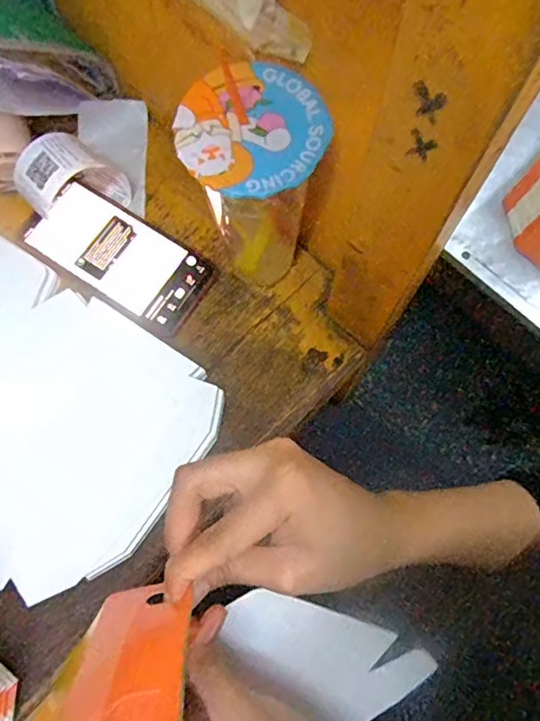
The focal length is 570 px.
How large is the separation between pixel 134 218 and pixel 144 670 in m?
0.379

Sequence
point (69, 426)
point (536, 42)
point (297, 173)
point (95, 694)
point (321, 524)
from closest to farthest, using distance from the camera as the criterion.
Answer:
point (536, 42) < point (95, 694) < point (321, 524) < point (297, 173) < point (69, 426)

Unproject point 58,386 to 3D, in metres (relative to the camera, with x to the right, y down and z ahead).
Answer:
(-0.174, 0.021, 0.467)

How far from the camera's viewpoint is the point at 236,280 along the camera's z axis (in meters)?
0.491

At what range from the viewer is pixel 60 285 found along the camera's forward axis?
483mm

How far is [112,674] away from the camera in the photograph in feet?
0.712

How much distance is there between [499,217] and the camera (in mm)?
538

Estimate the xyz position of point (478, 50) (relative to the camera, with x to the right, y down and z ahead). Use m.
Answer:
(0.074, -0.110, 0.201)

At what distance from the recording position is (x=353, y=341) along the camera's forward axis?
48.1 centimetres

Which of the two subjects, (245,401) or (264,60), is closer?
(264,60)

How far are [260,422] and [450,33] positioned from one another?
0.313 meters

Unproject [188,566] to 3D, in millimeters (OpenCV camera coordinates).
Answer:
(-37, 94, 259)

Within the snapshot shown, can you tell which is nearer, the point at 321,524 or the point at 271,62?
the point at 321,524

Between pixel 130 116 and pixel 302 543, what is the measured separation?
0.428 metres

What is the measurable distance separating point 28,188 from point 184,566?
0.365 meters

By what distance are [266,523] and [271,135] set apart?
216 mm

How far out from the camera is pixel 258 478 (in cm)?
27.7

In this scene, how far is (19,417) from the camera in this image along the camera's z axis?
0.460 meters

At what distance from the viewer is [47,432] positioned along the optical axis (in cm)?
45.7

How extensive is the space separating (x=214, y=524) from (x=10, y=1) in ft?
1.509

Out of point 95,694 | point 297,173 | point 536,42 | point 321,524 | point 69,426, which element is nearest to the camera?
point 536,42

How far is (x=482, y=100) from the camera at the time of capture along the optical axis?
0.216m

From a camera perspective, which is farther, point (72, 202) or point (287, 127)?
point (72, 202)
